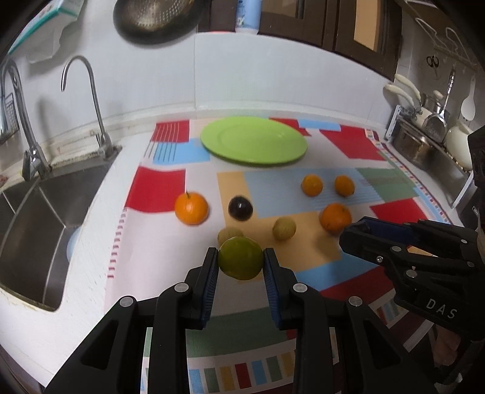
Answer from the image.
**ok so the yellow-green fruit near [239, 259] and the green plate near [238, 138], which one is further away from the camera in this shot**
green plate

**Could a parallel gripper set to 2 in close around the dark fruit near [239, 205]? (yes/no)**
yes

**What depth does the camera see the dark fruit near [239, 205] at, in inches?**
8.4

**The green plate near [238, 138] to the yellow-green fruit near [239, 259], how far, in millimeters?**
318

